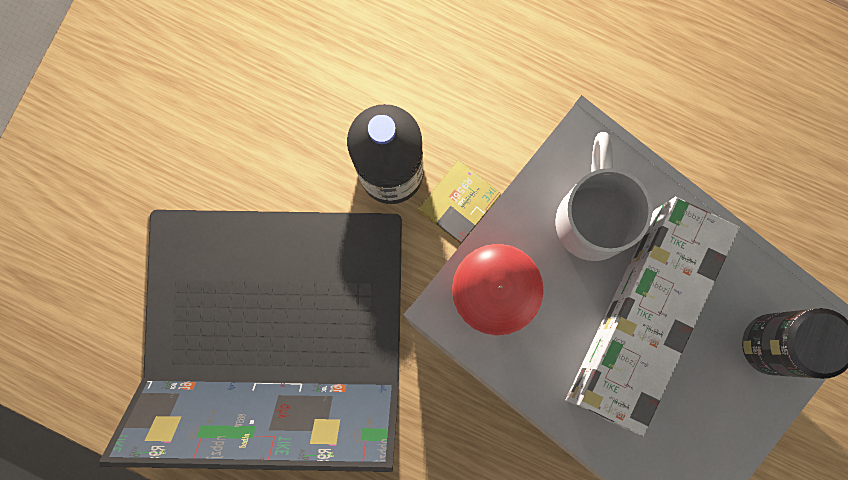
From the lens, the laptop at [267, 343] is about 1.5 metres away.
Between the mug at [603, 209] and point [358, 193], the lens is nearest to the mug at [603, 209].
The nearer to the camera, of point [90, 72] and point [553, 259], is point [553, 259].
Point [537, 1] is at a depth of 1.6 metres.
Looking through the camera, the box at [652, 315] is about 0.9 metres away.
